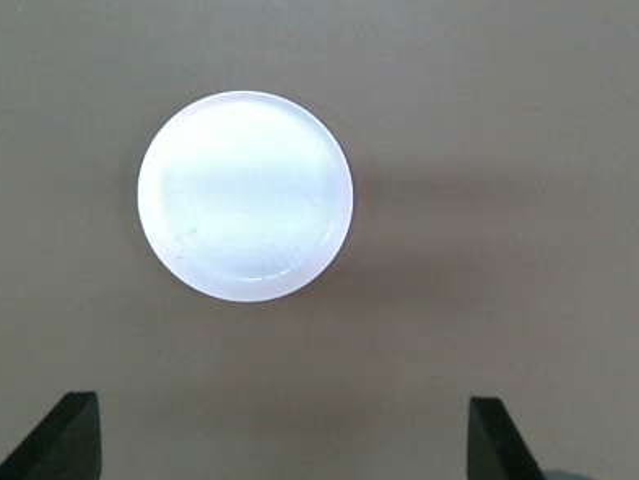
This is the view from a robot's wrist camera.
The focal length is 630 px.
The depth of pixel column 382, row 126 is 54.2 cm.
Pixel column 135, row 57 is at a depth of 52.7 cm.
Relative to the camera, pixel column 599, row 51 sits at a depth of 52.7 cm.
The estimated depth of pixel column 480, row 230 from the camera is 56.6 cm.
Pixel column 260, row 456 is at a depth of 61.8 cm.
